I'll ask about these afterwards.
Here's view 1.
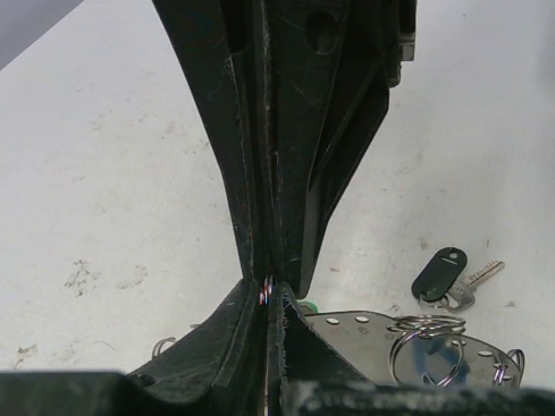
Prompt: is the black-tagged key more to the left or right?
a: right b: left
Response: a

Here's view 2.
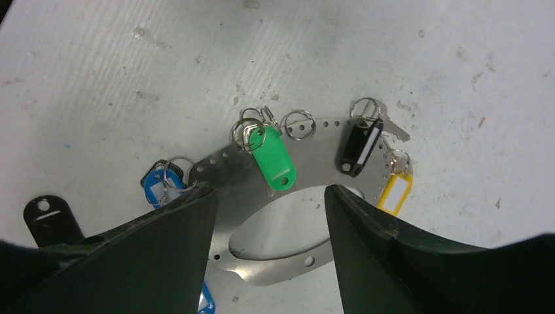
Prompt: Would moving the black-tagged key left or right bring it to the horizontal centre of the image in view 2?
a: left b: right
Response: a

